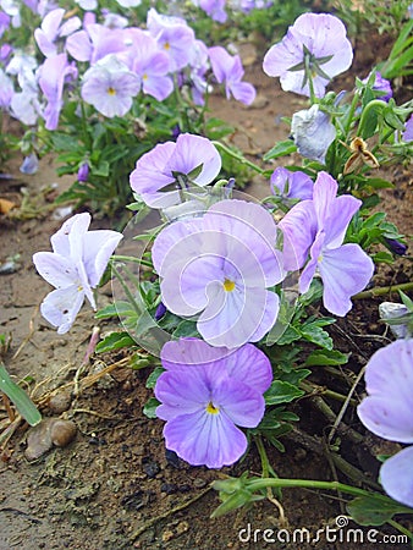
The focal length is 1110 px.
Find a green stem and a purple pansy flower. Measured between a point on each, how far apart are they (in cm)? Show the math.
Green stem: pixel (307, 485), depth ≈ 40.2 cm
Purple pansy flower: pixel (222, 271), depth ≈ 40.3 cm
Offset in the image plane ≈ 8.3 cm
Depth offset = 40.3 - 40.2 = 0.1 cm
Total distance = √(offset in the image plane² + depth offset²) = √(8.3² + 0.1²) = 8.3 cm
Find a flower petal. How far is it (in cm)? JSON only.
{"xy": [205, 439], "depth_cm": 41.0}
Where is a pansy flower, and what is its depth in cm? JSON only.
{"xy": [210, 400], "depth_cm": 41.2}
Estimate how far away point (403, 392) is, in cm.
36.3
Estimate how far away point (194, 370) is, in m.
0.408
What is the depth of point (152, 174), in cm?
44.6
